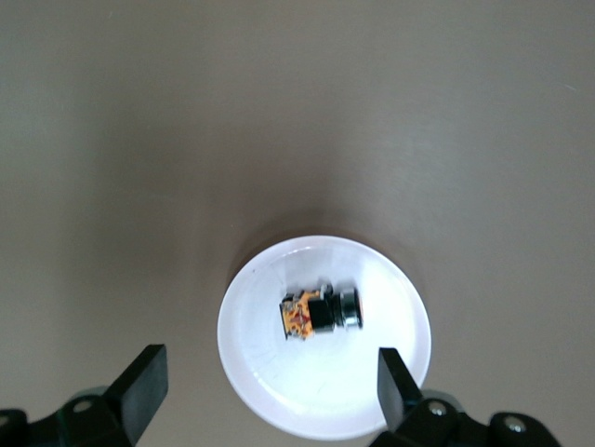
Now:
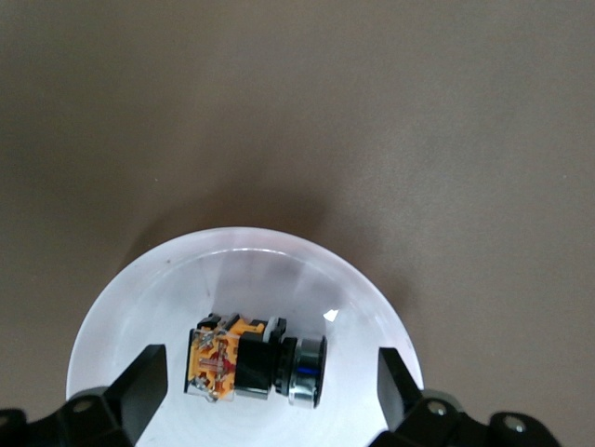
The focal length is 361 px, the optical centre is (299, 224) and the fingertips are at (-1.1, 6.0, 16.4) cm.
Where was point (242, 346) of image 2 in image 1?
[310, 305]
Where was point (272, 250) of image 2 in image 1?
[312, 247]
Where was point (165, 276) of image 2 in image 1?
[254, 280]
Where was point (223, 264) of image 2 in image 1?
[285, 262]
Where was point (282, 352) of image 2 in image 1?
[333, 303]
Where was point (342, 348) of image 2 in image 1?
[369, 291]
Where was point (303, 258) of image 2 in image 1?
[331, 246]
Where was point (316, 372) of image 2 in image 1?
[355, 308]
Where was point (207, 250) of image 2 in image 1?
[274, 257]
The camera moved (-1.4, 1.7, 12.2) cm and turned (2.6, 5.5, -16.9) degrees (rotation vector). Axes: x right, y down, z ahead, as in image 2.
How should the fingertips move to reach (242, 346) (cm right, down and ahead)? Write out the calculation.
Same point in image 1: (310, 305)
Lens distortion: small
Corrected for the turn = (310, 305) rotated by (-2.6, -5.5, 16.9) degrees = (249, 317)
Parallax in y = 317 - 346 = -29 px
Pixels from centre = 317 - 224 = 93 px
Depth = (focal length * move down - pixels from centre * move ahead) / parallax = (361 * 1.7 - 93 * 12.2) / (-29) = (613.7 - 1134.6) / (-29) = -520.9 / (-29) = 18.0 cm
Right of the camera = (x - centre x) * depth / focal length = (242 - 299) * 18.0 / 361 = -2.8 cm
Down from the camera = (y - centre y) * depth / focal length = (346 - 224) * 18.0 / 361 = 6.1 cm
From the fingertips = (right, down, depth) - fingertips = (-2.8, 6.1, 18.0) - (-1.1, 6.0, 16.4) = (-1.7, 0.1, 1.6) cm
If I closed now, would that point be between the fingertips? maybe
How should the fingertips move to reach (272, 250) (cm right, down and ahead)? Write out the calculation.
Same point in image 1: (312, 247)
Lens distortion: small, but there's too little parallax to triangulate reliably
Depth by eye: about 18.5 cm
Right of the camera = (x - centre x) * depth / focal length = (272 - 299) * 18.5 / 361 = -1.4 cm
Down from the camera = (y - centre y) * depth / focal length = (250 - 224) * 18.5 / 361 = 1.3 cm
From the fingertips = (right, down, depth) - fingertips = (-1.4, 1.3, 18.5) - (-1.1, 6.0, 16.4) = (-0.3, -4.7, 2.1) cm
If I closed now, would that point be between the fingertips? no
